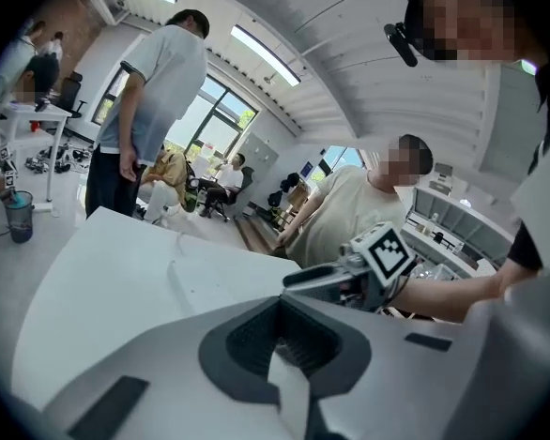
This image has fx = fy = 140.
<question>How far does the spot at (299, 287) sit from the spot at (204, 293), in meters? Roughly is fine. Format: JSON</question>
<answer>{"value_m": 0.21}</answer>
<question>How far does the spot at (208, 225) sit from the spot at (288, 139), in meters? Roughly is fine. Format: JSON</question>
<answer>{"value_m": 3.02}</answer>
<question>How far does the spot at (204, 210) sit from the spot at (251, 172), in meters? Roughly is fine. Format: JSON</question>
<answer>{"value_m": 1.19}</answer>
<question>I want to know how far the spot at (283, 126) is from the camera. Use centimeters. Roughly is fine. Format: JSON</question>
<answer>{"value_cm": 336}</answer>
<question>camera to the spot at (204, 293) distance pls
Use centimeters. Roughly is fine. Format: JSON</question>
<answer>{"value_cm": 26}</answer>
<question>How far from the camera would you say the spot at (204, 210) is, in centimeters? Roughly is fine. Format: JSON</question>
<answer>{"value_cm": 236}</answer>
